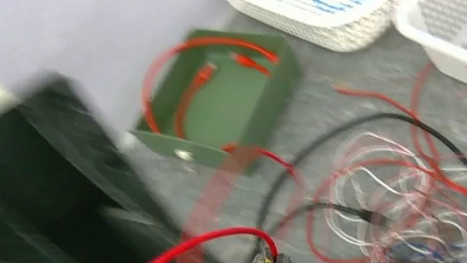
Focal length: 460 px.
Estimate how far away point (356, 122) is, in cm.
60.4
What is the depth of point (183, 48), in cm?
71.2
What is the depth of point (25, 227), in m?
0.154
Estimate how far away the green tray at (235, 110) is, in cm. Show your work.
True size ≈ 21.2 cm
Edges: (187, 161), (251, 34)
Apparent size = sqrt((251 - 187)^2 + (161 - 34)^2) = 142 px
Depth = focal length * true size / apparent size = 460 * 21.2 / 142 = 68.7 cm
